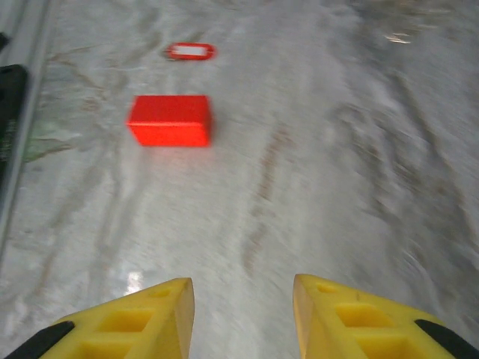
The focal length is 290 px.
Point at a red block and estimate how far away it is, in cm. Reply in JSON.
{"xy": [170, 120], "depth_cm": 21.6}
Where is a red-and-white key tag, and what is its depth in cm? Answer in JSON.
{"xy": [191, 51], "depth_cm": 29.4}
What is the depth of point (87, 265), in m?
0.20
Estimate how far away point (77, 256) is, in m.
0.20
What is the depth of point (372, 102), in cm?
24.6
